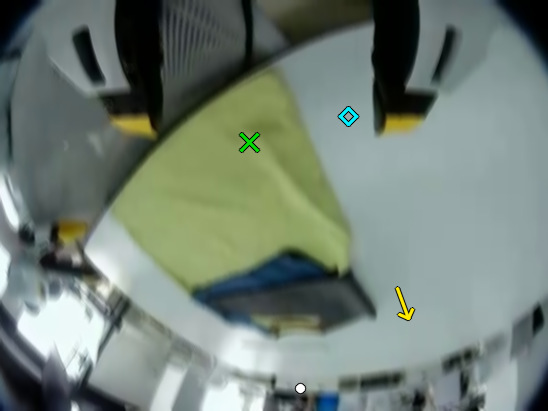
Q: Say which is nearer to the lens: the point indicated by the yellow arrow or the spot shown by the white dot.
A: Of the point indicated by the yellow arrow and the spot shown by the white dot, the shallower in depth is the point indicated by the yellow arrow.
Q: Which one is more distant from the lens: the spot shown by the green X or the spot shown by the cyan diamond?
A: Between the spot shown by the green X and the spot shown by the cyan diamond, the greater distance from the camera belongs to the spot shown by the green X.
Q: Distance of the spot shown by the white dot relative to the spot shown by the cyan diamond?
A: A straight line from the spot shown by the cyan diamond to the spot shown by the white dot would be 2.635 metres long.
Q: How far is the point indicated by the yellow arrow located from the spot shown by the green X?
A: Measured in 3D, the distance from the point indicated by the yellow arrow to the spot shown by the green X is 0.429 metres.
